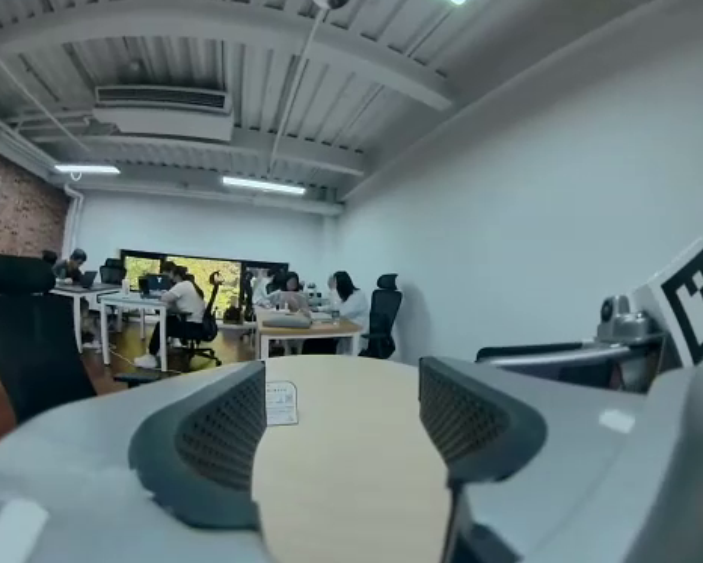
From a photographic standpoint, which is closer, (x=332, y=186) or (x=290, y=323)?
(x=290, y=323)

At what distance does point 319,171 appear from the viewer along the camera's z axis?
361.1cm

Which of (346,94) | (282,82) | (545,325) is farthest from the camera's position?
(346,94)

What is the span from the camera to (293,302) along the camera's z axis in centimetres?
220.5

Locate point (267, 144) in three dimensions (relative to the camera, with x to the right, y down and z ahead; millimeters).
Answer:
(-1052, -1704, 2422)

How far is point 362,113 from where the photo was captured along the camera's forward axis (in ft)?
6.886

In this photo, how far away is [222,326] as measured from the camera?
12.935 ft

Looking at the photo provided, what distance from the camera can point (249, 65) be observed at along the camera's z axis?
4.456ft

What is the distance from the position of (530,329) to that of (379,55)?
7.229 ft

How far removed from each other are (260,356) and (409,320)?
1717 mm

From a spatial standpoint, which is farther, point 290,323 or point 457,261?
point 457,261

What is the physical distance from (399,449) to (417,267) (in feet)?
6.460

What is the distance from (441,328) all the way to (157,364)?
9.485 feet

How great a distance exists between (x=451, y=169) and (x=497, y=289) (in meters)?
1.109

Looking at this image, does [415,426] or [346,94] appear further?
[346,94]

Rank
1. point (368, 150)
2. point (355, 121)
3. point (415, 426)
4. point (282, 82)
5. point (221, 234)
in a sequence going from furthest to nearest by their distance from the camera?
point (221, 234), point (368, 150), point (355, 121), point (282, 82), point (415, 426)

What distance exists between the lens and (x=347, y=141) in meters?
2.674

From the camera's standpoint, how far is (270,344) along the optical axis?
321.9cm

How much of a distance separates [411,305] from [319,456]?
2.062m

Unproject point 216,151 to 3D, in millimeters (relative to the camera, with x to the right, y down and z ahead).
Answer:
(-2066, -1931, 2786)

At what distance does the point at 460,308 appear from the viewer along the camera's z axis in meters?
1.816

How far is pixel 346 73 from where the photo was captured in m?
1.541

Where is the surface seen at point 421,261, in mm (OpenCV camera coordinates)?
(703, -187, 2236)
